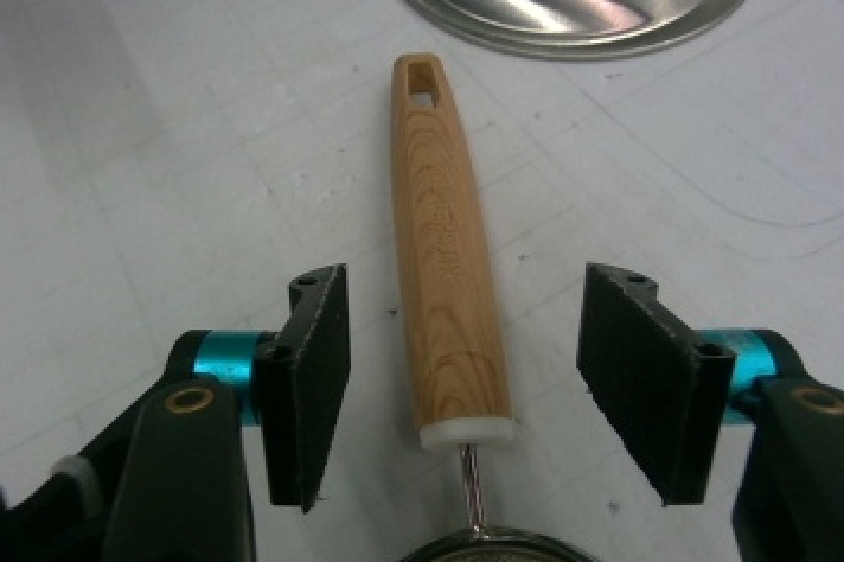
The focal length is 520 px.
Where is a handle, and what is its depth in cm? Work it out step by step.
Location: (444, 281)
Endpoints: (400, 255), (485, 244)
Apparent size = sqrt((485 - 400)**2 + (255 - 244)**2) = 86 px
Actual size ~ 2.1 cm
Distance from the camera = focal length * actual size / apparent size = 520 * 2.1 / 86 = 12.7 cm
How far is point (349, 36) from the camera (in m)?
0.187
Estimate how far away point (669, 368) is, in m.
0.069
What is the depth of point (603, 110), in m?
0.164
